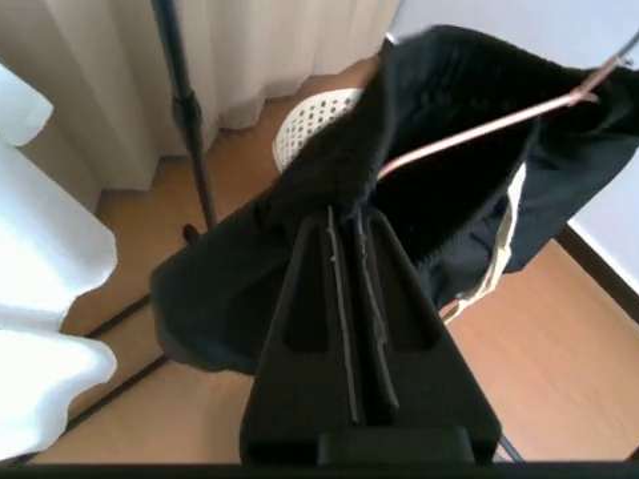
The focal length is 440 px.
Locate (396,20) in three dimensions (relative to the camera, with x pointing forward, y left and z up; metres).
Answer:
(1.566, -0.277, 0.795)

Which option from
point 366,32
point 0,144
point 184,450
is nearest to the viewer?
point 0,144

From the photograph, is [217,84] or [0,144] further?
[217,84]

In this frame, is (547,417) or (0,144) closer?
(0,144)

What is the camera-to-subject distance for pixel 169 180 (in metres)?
1.36

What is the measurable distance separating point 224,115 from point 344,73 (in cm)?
52.0

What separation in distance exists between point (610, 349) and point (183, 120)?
141.0 centimetres

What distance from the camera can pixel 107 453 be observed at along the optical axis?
1070 millimetres

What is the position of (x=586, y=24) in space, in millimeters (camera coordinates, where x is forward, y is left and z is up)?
(1097, -675, 545)

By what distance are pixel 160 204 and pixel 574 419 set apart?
4.496 ft

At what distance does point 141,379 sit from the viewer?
1.14 m

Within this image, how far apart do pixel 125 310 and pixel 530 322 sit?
46.90 inches

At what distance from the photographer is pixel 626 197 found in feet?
3.90

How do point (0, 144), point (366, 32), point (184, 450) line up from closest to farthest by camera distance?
point (0, 144), point (184, 450), point (366, 32)

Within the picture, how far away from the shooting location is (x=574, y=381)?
127.2 cm

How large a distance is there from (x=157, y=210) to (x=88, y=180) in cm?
21.0

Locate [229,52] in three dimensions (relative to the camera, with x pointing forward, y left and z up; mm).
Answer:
(1071, 224, 467)

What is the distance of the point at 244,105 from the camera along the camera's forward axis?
4.324 feet

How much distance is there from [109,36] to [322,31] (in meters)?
0.67

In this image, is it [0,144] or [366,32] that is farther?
[366,32]

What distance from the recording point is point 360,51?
155.0cm

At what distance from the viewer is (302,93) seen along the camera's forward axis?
1538mm

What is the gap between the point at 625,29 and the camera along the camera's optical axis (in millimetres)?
1032
